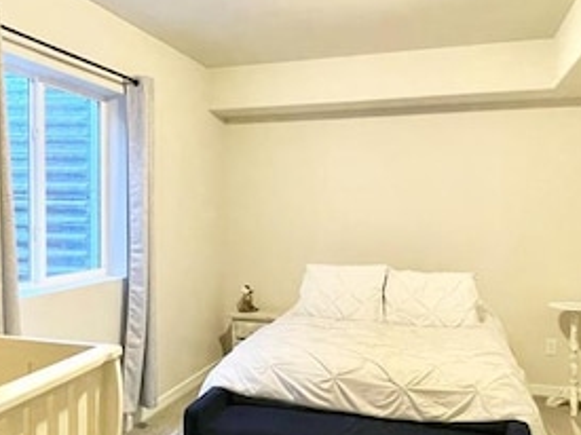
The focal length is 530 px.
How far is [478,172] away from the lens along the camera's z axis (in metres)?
4.02

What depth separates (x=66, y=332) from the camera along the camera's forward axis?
279 cm

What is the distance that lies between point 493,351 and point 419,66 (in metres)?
2.01

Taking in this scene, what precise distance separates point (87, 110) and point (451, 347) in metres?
2.50

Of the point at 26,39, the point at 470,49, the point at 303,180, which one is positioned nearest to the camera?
the point at 26,39

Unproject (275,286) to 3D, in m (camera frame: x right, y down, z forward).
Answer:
(-0.14, 0.57, 4.39)

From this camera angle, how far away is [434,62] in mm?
3719

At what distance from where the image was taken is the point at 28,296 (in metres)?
2.56

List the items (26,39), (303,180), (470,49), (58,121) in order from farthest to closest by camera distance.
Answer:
(303,180)
(470,49)
(58,121)
(26,39)

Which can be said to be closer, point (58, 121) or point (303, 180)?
point (58, 121)

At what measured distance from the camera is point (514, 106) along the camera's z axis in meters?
3.94

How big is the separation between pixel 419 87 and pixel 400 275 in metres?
1.31

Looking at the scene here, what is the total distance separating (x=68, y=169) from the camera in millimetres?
3037

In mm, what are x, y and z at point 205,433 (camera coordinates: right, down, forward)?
(-360, 908, 2190)

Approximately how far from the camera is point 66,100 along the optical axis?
3.02 meters

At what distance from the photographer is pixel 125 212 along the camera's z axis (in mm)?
3256

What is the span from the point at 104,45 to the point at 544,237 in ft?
10.5

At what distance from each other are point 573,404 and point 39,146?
3.60 m

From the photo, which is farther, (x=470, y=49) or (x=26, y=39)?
(x=470, y=49)

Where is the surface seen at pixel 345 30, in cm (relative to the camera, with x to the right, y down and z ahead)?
(33, -116, 335)

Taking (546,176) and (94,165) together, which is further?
(546,176)

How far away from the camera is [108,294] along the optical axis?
312cm

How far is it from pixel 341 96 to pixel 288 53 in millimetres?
482
